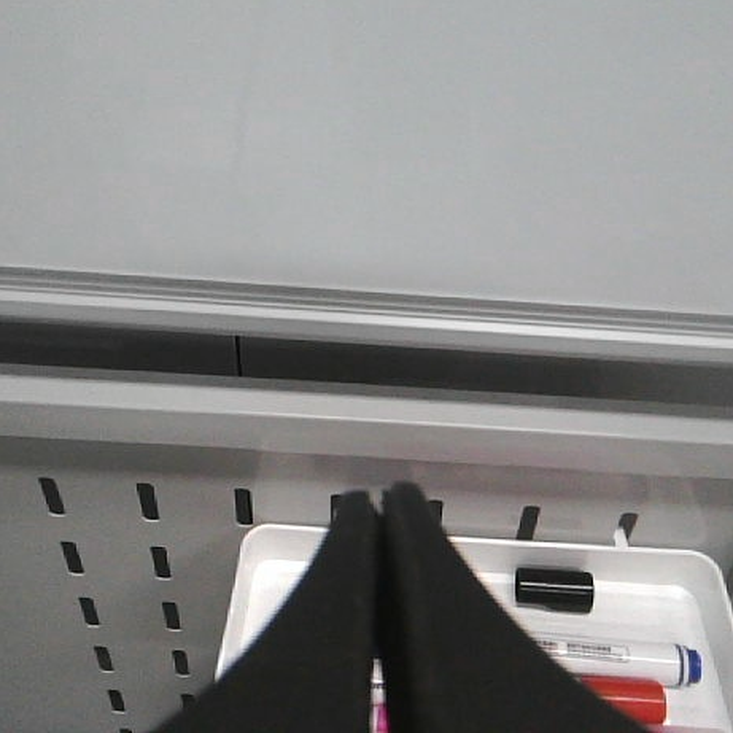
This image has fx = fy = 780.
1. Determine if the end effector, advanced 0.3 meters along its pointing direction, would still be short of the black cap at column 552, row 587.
No.
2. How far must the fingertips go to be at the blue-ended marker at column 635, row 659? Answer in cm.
The gap is 23.1 centimeters.
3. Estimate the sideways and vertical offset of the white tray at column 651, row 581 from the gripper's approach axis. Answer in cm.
Shift 11.7 centimeters to the right and 14.7 centimeters down.
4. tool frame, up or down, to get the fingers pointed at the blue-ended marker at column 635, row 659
Shift down.
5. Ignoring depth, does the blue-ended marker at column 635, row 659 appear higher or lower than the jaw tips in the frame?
In the frame, the blue-ended marker at column 635, row 659 appears lower than the jaw tips.
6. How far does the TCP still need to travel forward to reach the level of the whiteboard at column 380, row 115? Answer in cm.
Estimated 12.5 centimeters.
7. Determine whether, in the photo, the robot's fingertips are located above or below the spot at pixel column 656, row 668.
The robot's fingertips appear above the spot at pixel column 656, row 668 in the photo.
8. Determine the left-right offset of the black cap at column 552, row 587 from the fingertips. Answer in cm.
Around 7.3 centimeters to the right.
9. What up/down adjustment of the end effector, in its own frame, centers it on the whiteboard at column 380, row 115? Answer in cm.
It's 5.2 centimeters up in the gripper's frame.
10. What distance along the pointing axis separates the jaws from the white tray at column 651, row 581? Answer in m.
0.179 meters more.
